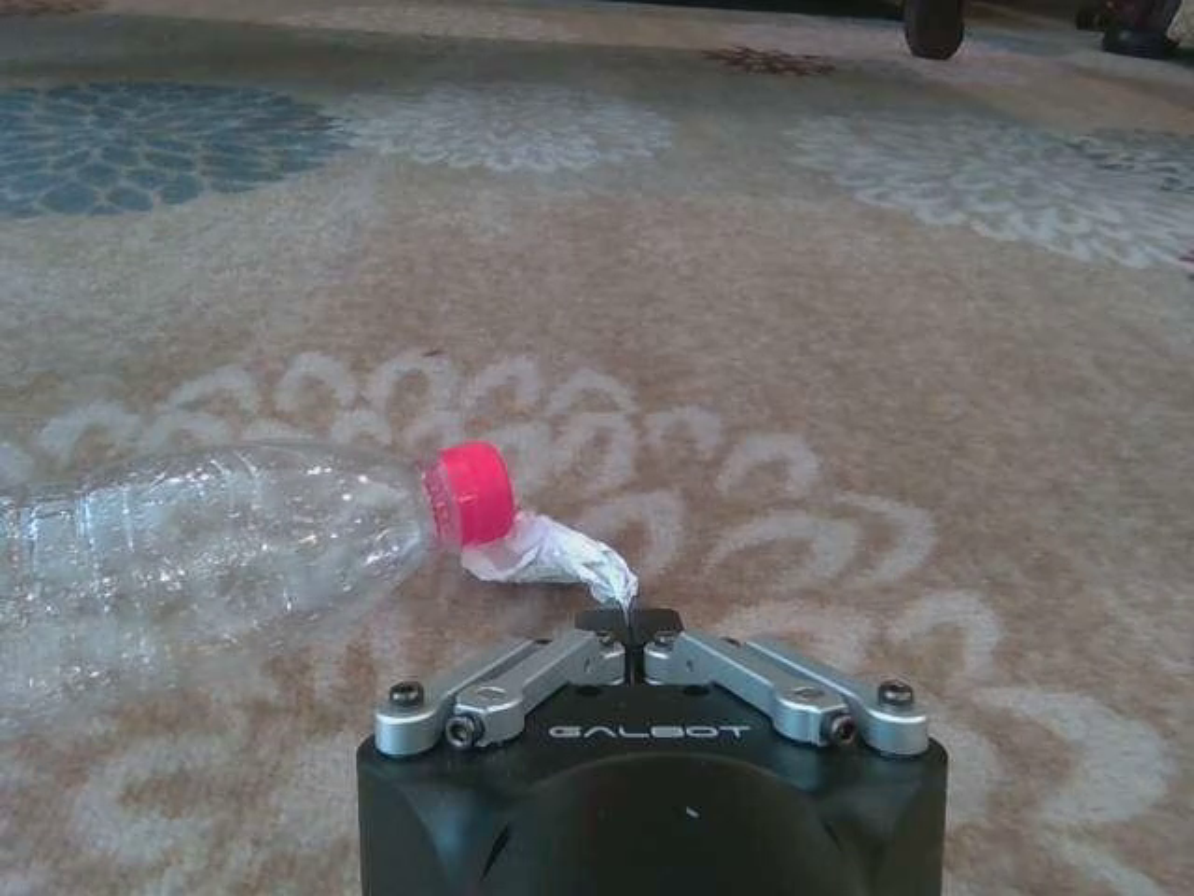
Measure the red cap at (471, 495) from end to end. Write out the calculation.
True size ≈ 3.2 cm
Endpoints: (458, 444), (483, 542)
Apparent size = sqrt((483 - 458)^2 + (542 - 444)^2) = 101 px
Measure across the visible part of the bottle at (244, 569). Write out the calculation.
True size ≈ 6.0 cm
Endpoints: (210, 450), (268, 651)
Apparent size = sqrt((268 - 210)^2 + (651 - 450)^2) = 209 px
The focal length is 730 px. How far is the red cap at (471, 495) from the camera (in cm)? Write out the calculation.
Depth = focal length * true size / apparent size = 730 * 3.2 / 101 = 23.1 cm
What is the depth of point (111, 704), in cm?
19.8
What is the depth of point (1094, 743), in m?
0.21
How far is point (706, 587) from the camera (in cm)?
24.8
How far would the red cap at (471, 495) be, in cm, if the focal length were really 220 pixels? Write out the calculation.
Depth = focal length * true size / apparent size = 220 * 3.2 / 101 = 7.0 cm
